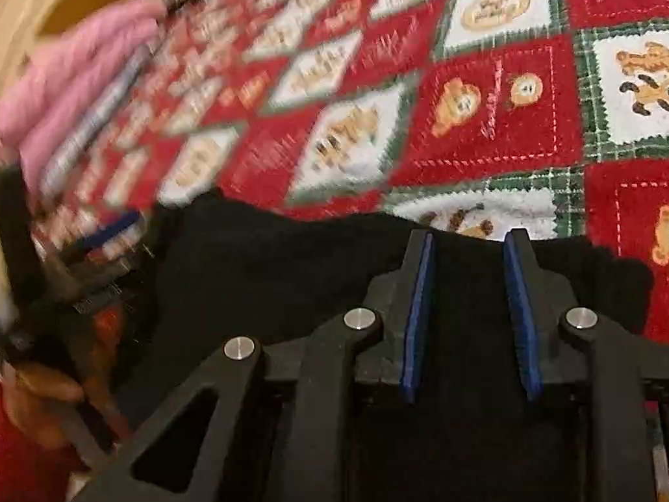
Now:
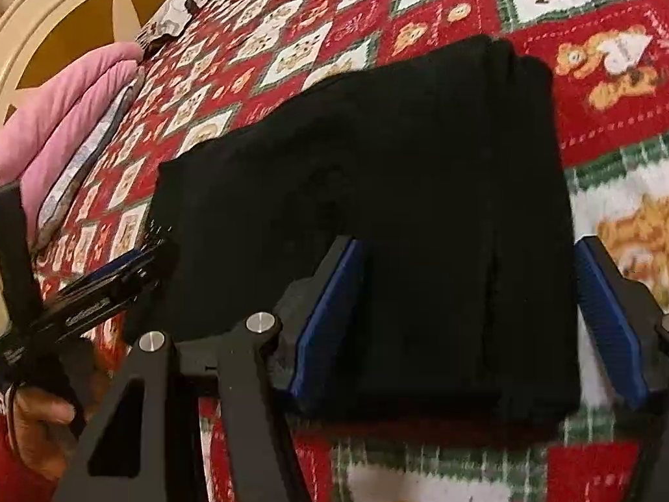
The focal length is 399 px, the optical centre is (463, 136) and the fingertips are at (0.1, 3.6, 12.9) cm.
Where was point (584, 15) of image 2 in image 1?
out of view
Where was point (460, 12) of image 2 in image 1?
[528, 89]
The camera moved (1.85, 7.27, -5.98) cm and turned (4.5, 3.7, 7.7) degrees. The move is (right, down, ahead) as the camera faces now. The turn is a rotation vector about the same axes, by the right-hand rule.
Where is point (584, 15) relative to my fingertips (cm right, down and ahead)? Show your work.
In image 1: out of view, so can't triangulate
Depth ≈ 20.2 cm
Right of the camera ≈ 6.6 cm
Down from the camera ≈ -6.6 cm
From the fingertips = (right, down, depth) − fingertips = (6.6, -6.6, 20.2) − (0.1, 3.6, 12.9) = (6.5, -10.2, 7.3) cm
Between the fingers? no
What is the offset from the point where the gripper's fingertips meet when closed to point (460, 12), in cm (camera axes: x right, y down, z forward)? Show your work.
In image 1: (528, 89)
Lens distortion: small
Corrected for the turn = (528, 89) rotated by (-4.5, -3.7, -7.7) degrees = (497, 114)
Shift in y = 114 − 12 = 102 px
Pixels from centre = 114 − 136 = -22 px
Depth = (focal length × move down − pixels from centre × move ahead) ÷ shift = (399 × 7.27 − (-22) × (-5.98)) ÷ 102 = (2900.73 − 131.56) ÷ 102 = 2769.17 ÷ 102 = 27.1 cm
Right of the camera ≈ -0.2 cm
Down from the camera ≈ -8.8 cm
From the fingertips = (right, down, depth) − fingertips = (-0.2, -8.8, 27.1) − (0.1, 3.6, 12.9) = (-0.3, -12.4, 14.2) cm
Between the fingers? no
